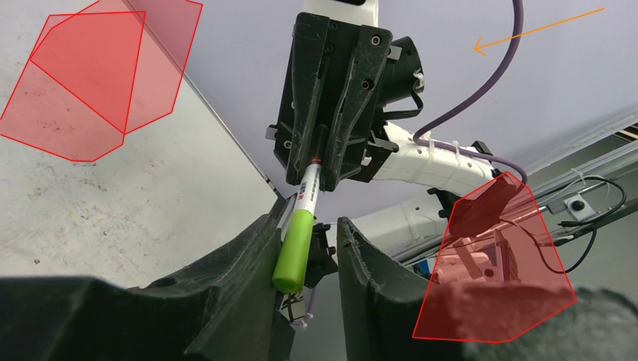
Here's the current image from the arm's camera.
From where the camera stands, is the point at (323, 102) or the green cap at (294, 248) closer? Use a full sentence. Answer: When the point at (323, 102) and the green cap at (294, 248) are compared by distance to the camera, the closer is the green cap at (294, 248).
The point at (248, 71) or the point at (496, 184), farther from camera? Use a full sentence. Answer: Of the pair the point at (248, 71) and the point at (496, 184), the one farther out is the point at (248, 71).
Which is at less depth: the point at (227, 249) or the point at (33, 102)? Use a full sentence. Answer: Of the two, the point at (227, 249) and the point at (33, 102), the one nearest the camera is the point at (227, 249).
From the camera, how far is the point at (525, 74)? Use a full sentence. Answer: In this image, the depth of the point at (525, 74) is roughly 67.8 cm.
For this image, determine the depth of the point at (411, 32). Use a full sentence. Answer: Relative to the camera, the point at (411, 32) sits at a depth of 67.8 cm.
